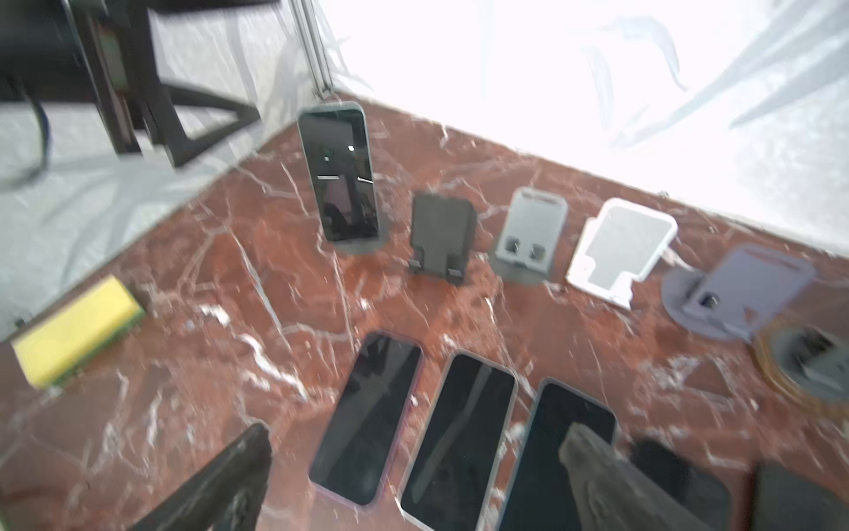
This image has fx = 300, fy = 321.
In this image, the phone stand at pixel <723, 303> sits on the gripper's right.
The distance between the camera and the phone stand at pixel <723, 303> comes out to 0.298 m.
